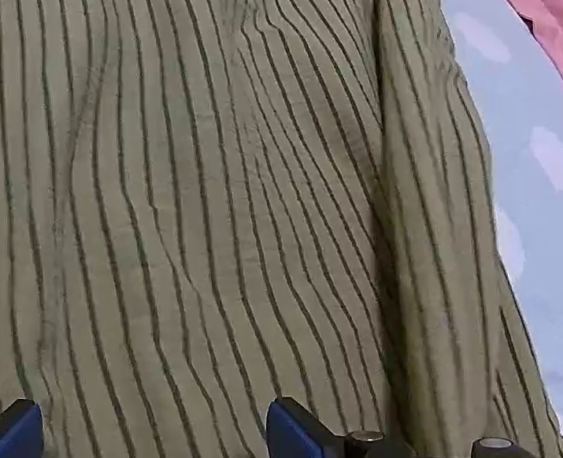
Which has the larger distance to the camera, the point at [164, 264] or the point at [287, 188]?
The point at [287, 188].
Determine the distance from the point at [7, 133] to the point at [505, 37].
546 millimetres.
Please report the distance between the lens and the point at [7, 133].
208 millimetres.
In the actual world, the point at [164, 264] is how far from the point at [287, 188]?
76 millimetres.
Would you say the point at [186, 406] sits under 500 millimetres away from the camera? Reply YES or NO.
YES.
